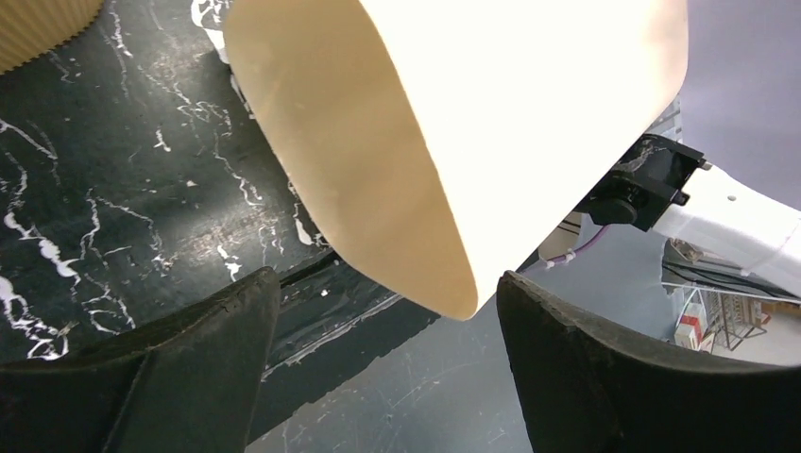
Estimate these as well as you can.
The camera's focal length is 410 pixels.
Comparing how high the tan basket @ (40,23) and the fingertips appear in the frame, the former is higher.
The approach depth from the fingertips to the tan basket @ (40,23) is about 5.1 inches.
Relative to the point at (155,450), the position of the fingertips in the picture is higher.
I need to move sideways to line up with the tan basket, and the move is 6.9 inches left.
